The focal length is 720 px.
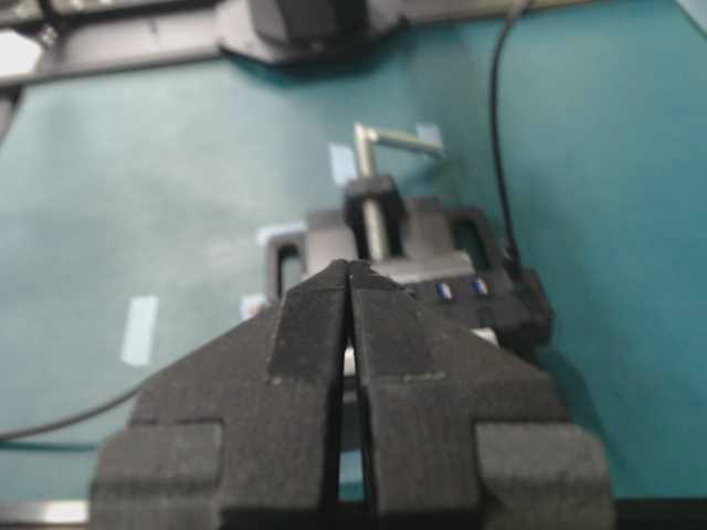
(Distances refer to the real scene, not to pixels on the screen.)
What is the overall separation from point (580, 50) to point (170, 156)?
405 millimetres

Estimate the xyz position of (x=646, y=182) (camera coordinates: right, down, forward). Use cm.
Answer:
(22.6, -7.0, 54.4)

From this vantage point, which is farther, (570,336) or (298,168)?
(298,168)

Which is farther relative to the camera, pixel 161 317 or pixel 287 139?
pixel 287 139

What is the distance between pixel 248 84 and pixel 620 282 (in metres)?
0.417

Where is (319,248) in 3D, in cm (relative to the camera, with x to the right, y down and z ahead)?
(-2.0, -1.7, 48.3)

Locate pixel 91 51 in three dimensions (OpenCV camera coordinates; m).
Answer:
(-0.286, -0.247, 0.795)

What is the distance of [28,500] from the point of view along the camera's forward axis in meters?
0.399

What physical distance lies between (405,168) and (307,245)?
14.2 cm

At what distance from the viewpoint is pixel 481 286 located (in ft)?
1.338

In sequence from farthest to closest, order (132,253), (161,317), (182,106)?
(182,106), (132,253), (161,317)

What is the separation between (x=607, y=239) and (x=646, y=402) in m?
0.139

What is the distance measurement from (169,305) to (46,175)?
0.222 m

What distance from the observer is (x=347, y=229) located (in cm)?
49.7

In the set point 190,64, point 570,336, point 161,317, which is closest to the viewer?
point 570,336

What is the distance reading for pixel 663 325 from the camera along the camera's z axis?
446 millimetres

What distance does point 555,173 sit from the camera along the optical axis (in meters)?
0.564

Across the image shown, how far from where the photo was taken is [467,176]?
57.3 cm

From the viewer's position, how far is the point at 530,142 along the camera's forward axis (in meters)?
0.596

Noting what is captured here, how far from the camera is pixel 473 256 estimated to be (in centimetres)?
50.8

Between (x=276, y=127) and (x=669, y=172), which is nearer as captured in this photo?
(x=669, y=172)

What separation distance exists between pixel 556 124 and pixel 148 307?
0.368 m

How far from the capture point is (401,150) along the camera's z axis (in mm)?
606
